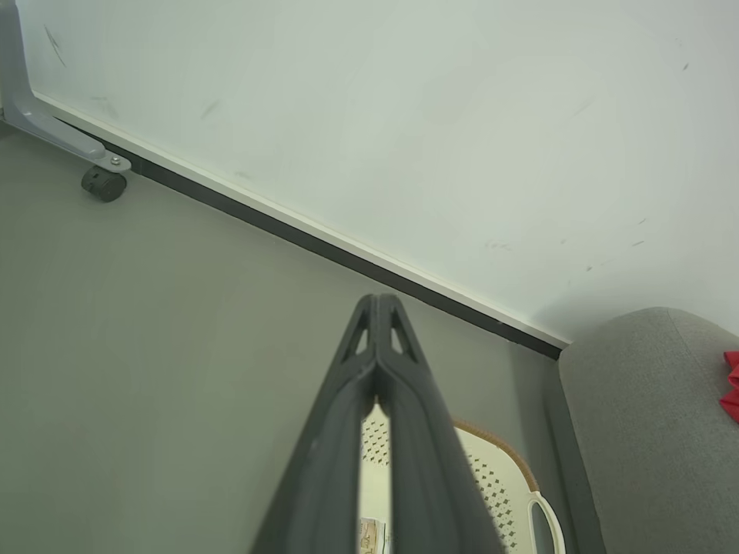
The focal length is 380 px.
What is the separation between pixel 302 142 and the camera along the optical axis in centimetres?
63.0

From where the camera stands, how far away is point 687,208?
0.615 meters

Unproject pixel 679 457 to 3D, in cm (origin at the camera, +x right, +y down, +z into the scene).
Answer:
(40.9, 23.8, 45.5)

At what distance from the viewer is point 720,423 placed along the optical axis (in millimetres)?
448

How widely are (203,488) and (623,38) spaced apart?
0.790m

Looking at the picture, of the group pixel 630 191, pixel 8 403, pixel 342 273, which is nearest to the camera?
pixel 8 403

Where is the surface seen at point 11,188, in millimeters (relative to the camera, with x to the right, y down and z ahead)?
(-551, -137, 558)

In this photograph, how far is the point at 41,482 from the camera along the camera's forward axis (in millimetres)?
362

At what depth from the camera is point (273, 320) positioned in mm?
625

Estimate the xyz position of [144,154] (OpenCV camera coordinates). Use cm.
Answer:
(-39.5, -21.6, 65.5)

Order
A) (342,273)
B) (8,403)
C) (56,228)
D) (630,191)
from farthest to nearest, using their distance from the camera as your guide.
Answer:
1. (342,273)
2. (630,191)
3. (56,228)
4. (8,403)

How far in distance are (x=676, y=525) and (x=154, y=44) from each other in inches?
38.37

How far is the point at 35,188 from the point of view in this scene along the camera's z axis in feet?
1.891

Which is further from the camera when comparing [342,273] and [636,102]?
[342,273]

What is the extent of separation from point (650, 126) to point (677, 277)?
0.328 metres

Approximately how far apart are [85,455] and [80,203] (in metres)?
0.406

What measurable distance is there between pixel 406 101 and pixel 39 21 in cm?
57.3

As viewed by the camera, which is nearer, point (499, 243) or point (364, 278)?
point (499, 243)

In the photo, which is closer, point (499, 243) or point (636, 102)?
point (636, 102)

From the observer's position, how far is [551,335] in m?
0.827

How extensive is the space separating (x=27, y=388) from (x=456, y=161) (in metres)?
0.662

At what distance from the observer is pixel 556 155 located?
0.595m

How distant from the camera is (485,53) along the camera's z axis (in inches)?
20.56
